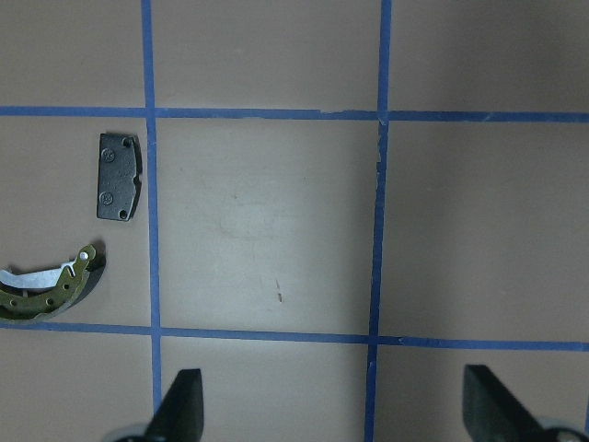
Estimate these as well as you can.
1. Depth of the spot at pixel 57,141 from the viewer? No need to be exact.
446 mm.
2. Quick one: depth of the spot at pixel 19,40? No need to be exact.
430 mm.
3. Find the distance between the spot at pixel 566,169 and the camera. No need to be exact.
431 mm.
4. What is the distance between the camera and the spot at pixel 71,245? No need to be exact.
464 mm.
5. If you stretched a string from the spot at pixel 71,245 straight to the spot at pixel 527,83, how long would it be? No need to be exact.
497 mm.
